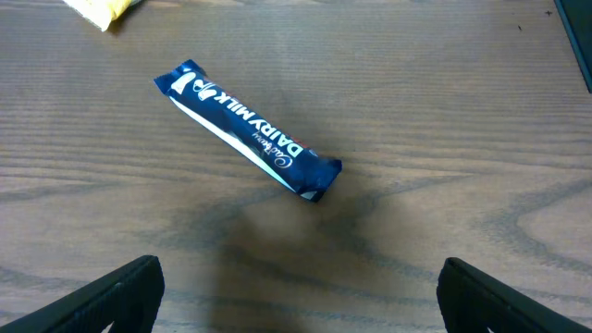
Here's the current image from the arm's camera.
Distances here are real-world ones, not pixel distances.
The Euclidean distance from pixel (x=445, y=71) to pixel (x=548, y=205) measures 13 cm.
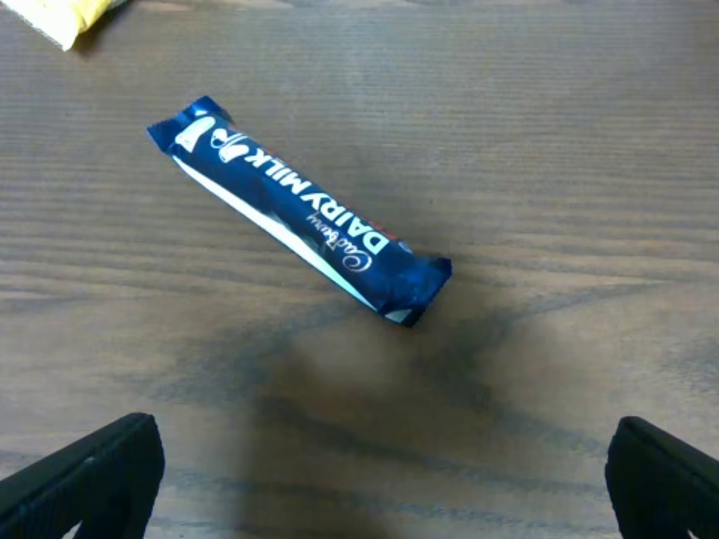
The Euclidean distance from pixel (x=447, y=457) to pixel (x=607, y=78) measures 21 cm.
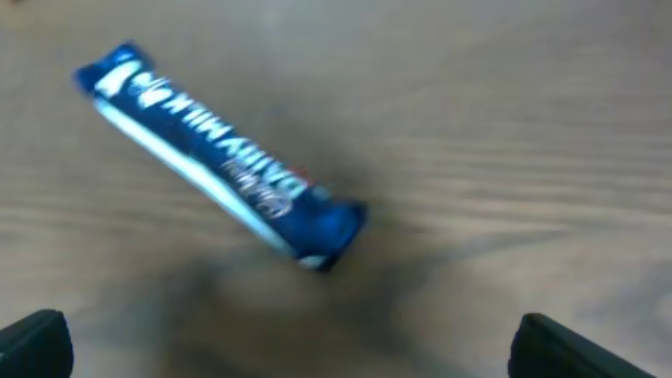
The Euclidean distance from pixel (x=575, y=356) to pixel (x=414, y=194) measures 14 cm.
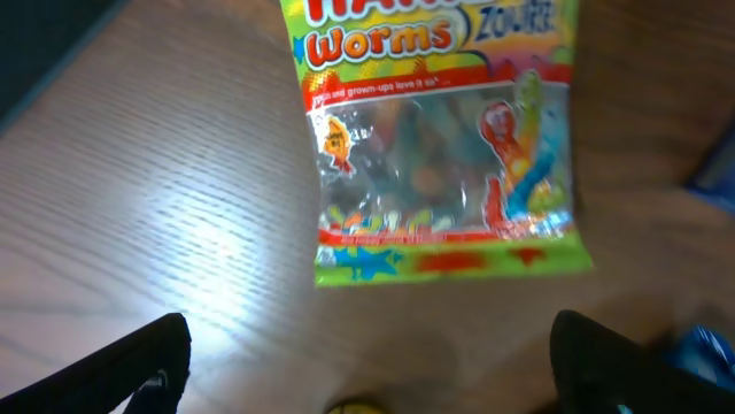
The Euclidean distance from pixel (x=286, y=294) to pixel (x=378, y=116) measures 12 cm.
